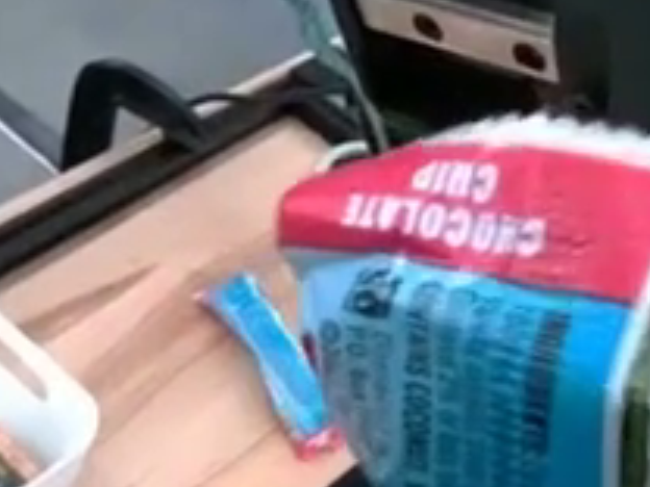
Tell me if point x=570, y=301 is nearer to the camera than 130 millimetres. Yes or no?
yes

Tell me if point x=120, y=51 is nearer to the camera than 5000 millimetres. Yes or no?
yes

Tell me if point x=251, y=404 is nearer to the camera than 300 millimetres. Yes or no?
no

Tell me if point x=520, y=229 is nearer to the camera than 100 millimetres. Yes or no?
yes

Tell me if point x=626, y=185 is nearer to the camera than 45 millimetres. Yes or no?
no

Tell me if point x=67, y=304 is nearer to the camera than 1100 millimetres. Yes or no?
yes

